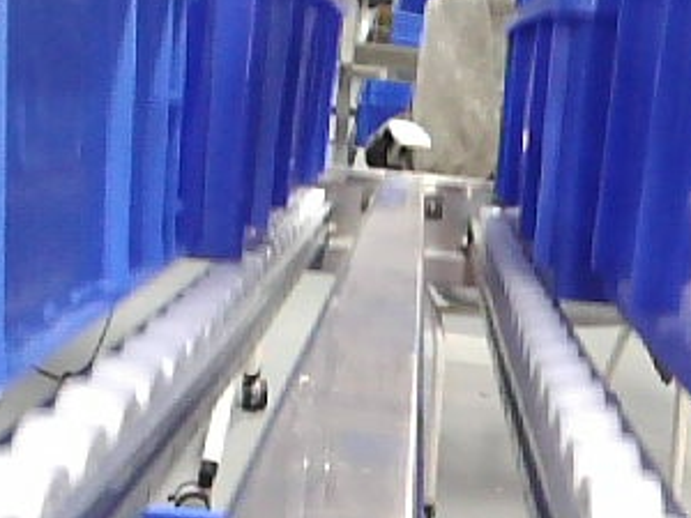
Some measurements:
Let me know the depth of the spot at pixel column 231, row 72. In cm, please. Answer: 61.5
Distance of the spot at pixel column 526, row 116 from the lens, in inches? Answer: 30.3
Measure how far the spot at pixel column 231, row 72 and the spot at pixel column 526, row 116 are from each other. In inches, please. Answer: 9.4
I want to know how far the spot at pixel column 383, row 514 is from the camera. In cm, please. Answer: 29.7
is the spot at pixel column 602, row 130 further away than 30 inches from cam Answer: No
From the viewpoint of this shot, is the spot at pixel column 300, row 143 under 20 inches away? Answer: No
